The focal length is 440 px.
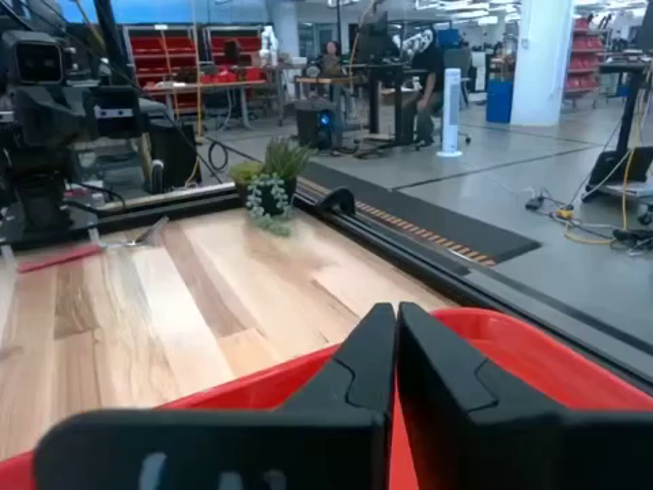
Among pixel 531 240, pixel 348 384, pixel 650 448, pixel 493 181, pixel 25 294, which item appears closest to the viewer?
pixel 650 448

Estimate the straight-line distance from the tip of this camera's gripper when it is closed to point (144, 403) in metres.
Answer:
0.309

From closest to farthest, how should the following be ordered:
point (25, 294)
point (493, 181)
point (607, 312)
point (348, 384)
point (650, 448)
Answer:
point (650, 448) < point (348, 384) < point (25, 294) < point (607, 312) < point (493, 181)

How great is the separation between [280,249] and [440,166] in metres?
4.539

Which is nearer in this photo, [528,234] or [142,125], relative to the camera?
[142,125]

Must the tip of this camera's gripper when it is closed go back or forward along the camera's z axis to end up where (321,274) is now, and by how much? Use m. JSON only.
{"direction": "forward", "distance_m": 0.428}

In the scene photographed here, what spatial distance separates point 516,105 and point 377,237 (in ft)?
19.639

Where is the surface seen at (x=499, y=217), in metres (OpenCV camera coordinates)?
(1.399, -0.224, 3.451)

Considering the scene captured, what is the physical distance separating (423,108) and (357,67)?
3.288 ft

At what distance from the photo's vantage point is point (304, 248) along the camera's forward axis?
1.993 feet

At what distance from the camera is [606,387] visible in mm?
290

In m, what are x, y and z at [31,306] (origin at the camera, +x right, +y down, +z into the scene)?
(-0.323, 0.068, 0.498)

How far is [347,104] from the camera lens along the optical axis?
573.6cm

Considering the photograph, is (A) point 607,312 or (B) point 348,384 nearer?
(B) point 348,384

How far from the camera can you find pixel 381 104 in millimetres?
5794

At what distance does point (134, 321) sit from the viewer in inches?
18.12

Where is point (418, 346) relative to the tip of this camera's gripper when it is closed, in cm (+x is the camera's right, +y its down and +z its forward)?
(0.0, -0.1, -2.7)

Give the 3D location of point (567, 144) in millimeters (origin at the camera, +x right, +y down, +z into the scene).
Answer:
(2944, -1218, 5159)

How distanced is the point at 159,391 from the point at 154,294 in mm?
173

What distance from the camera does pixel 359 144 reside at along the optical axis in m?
5.729

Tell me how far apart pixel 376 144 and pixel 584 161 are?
2467 millimetres

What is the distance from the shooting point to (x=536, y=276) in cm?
259.5

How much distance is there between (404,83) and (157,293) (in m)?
5.495

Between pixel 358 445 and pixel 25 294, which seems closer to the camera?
pixel 358 445

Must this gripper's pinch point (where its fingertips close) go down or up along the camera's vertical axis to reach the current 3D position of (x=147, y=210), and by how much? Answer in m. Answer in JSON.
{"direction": "up", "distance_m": 0.077}

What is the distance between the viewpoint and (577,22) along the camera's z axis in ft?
17.494

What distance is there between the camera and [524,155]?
5015 mm
